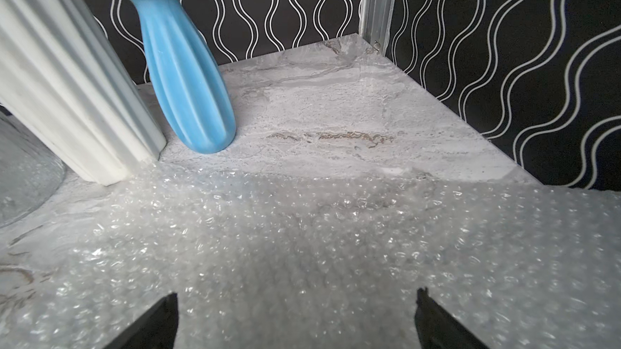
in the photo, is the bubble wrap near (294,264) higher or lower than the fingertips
Higher
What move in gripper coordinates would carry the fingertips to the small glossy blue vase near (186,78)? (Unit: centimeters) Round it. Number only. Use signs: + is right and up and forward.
[-9, 7, 13]
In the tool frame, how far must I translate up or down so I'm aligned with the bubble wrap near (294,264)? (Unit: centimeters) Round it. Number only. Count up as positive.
-3
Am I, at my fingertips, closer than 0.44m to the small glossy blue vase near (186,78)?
Yes
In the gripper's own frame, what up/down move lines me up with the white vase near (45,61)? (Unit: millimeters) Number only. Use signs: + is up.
82
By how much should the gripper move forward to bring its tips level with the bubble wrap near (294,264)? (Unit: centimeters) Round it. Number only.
6
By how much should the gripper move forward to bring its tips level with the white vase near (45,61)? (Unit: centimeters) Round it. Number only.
10
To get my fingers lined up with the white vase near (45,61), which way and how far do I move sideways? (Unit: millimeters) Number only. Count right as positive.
-165
